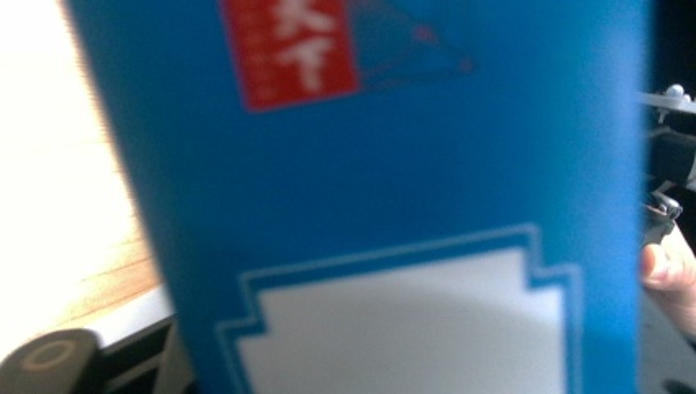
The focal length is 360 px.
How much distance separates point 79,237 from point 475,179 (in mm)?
130

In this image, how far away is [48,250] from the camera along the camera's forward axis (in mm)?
110

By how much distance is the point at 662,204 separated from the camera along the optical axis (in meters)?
0.185

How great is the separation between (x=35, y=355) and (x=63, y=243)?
0.237 ft

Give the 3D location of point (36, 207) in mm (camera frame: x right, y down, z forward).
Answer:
(-100, 4, 113)

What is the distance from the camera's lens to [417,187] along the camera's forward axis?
44 millimetres

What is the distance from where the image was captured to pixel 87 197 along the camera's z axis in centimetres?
12.5

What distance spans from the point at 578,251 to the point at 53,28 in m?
0.200

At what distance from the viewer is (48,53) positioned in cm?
14.2

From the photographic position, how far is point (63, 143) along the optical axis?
129mm

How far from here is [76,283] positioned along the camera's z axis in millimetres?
111

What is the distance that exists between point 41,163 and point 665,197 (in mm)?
279

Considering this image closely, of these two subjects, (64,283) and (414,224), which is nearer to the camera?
(414,224)

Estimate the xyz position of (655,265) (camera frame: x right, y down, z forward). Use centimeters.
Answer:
(15.2, 3.4, 17.3)

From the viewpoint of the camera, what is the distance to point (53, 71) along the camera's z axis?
0.139 m

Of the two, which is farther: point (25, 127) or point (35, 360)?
point (25, 127)
